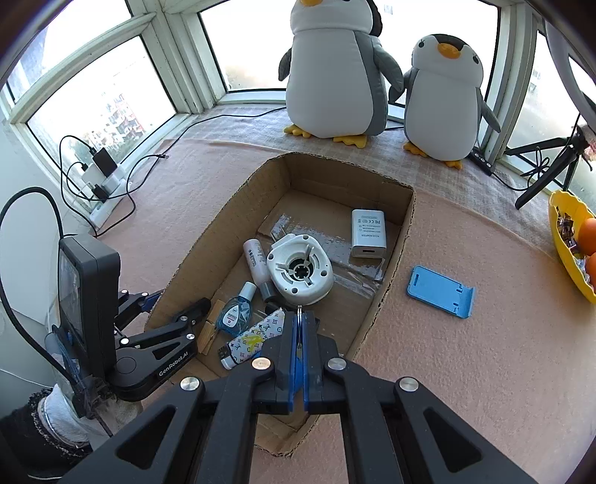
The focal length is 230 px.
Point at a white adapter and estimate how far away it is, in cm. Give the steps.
Position in the image: (367, 233)
Edges: (351, 233), (386, 234)
Size in pixels = sqrt((386 - 351)^2 + (234 - 233)^2) = 35 px
Physical size: about 3.5 cm
Distance = focal length * physical size / size in pixels = 230 * 3.5 / 35 = 23.0 cm
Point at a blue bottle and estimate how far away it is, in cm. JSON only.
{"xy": [235, 313], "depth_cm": 20.9}
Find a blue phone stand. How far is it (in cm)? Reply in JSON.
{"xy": [441, 290], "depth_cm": 20.6}
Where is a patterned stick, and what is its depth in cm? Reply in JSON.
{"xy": [253, 337], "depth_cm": 19.5}
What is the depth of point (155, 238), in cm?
30.9
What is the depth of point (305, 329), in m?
0.10
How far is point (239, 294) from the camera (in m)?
0.22
